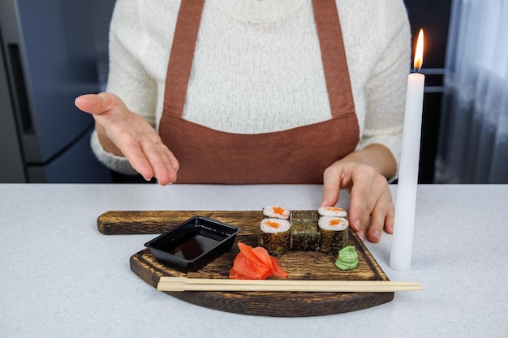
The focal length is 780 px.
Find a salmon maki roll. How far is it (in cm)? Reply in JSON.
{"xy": [274, 235], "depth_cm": 71.7}
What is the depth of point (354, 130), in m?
0.990
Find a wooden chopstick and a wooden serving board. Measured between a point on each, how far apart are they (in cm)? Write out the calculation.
Wooden chopstick: at (284, 286), depth ≈ 66.5 cm
Wooden serving board: at (224, 264), depth ≈ 70.7 cm
Offset in the image plane ≈ 5.5 cm
Depth offset = 70.7 - 66.5 = 4.2 cm
Straight-line distance = sqrt(offset in the image plane^2 + depth offset^2) = sqrt(5.5^2 + 4.2^2) = 6.9 cm
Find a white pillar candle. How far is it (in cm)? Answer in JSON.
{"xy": [409, 168], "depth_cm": 66.6}
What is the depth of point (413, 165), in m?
0.665
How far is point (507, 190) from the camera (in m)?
0.909
